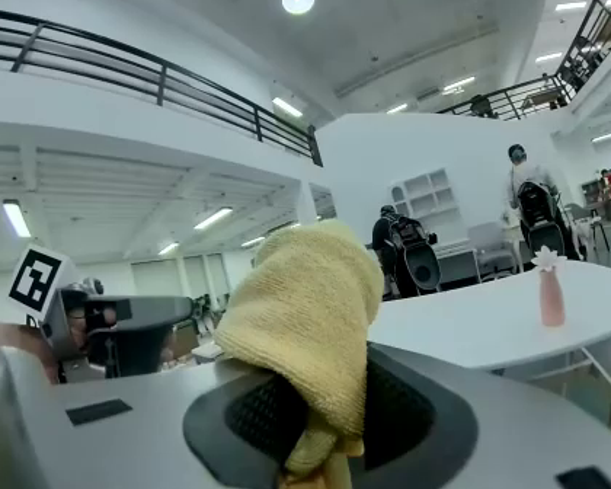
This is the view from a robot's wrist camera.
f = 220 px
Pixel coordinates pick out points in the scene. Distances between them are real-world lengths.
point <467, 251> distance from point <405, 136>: 7 feet
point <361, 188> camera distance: 12 feet
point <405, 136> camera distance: 11 feet
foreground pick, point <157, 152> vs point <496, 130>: Point <157, 152>
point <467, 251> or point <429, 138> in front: Point <467, 251>
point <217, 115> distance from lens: 8 feet
